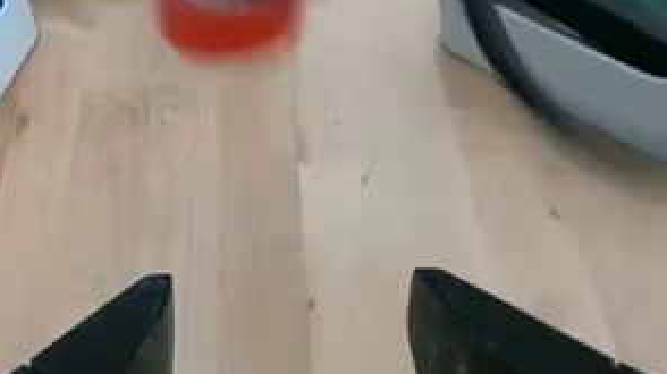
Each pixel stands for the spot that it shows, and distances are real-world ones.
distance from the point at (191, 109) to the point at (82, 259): 123 mm
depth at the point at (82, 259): 401 mm
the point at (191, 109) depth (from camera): 467 mm
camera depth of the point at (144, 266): 397 mm
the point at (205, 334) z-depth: 372 mm
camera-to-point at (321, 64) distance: 487 mm
